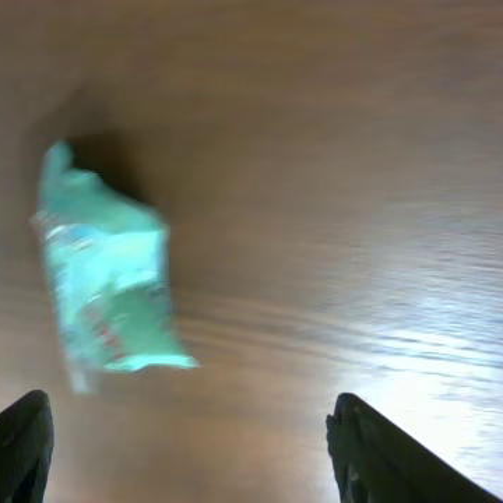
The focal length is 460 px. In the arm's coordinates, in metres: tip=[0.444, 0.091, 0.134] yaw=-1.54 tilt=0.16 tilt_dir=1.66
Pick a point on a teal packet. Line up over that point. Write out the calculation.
Teal packet: at (104, 232)
Where the gripper would land: (237, 198)
Gap right in the image ≈ -0.055 m
Gap up in the image ≈ -0.005 m
Image right, in the arm's axes = (cos(yaw), sin(yaw)) = (cos(-1.54), sin(-1.54)) = (0.031, -1.000)
Image up, in the arm's axes = (-sin(yaw), cos(yaw)) = (1.000, 0.031)
Move = gap right × image right + gap up × image up = -0.055 × (0.031, -1.000) + (-0.005) × (1.000, 0.031) = (-0.007, 0.055) m
New position = tip + move = (0.444, 0.091) + (-0.007, 0.055) = (0.437, 0.146) m
Length of the move = √((-0.007)² + 0.055²) = 0.055 m
Lined up before the move (within 0.02 m)? 0.055 ≥ 0.02, so no
